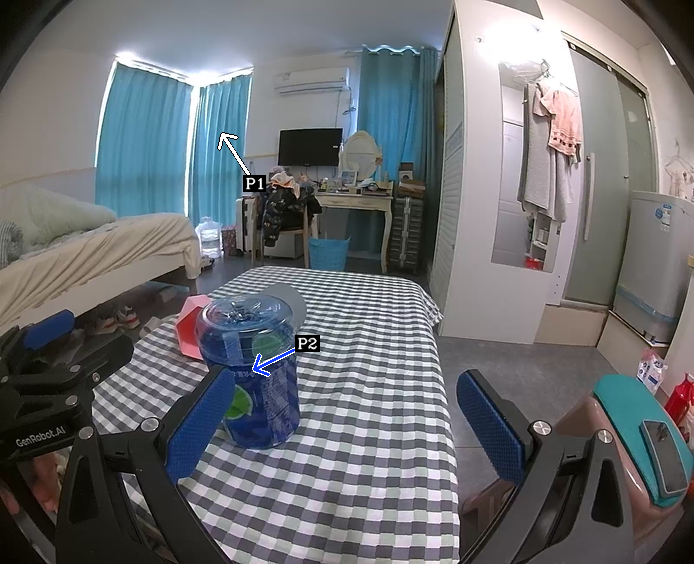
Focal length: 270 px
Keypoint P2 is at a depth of 0.15 m.
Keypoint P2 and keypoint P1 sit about 3.81 m from each other.
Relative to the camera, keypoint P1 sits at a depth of 2.85 m.
